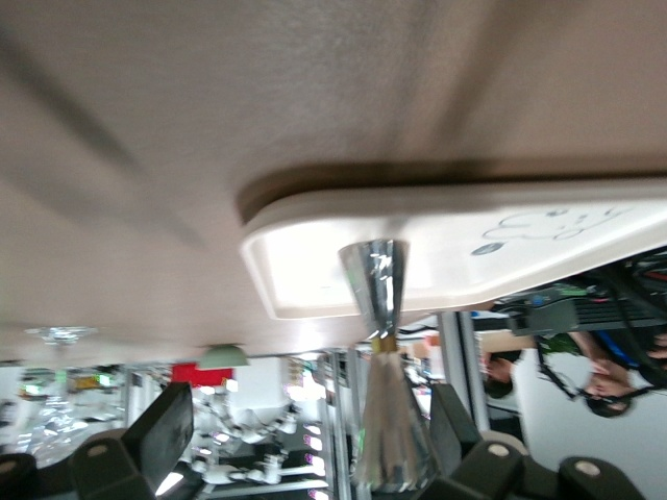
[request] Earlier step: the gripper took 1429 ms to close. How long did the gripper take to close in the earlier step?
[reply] The gripper took 1429 ms to close.
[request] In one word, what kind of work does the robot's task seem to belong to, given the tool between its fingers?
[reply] Bartending
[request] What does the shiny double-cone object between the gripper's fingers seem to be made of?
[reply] It seems to be made of polished metal.
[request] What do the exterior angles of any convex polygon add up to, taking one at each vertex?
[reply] 360 degrees
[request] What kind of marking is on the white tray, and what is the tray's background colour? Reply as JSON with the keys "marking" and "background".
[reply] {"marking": "line drawing", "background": "white"}
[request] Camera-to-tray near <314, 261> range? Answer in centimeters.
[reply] ~24.5cm.
